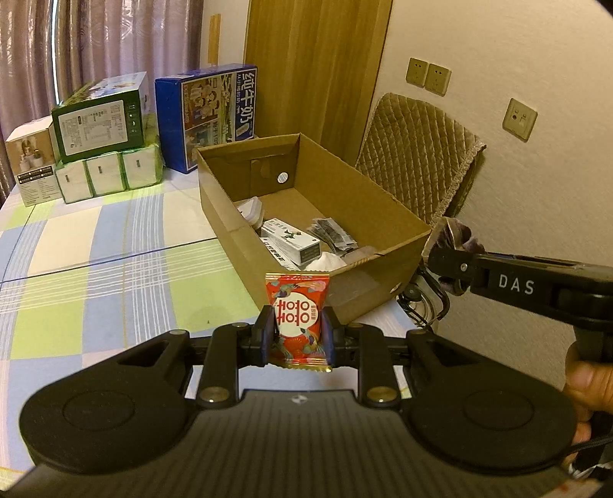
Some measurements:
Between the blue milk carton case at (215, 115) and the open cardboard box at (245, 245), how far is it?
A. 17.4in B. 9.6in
A
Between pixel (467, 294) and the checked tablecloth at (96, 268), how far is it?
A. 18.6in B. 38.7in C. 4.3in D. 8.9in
B
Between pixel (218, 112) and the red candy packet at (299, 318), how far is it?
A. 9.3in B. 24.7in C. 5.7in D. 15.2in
B
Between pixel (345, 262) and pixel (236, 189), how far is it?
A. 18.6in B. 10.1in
B
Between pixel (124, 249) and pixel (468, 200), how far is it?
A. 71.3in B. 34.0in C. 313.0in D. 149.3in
B
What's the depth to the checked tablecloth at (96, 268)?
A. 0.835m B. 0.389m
B
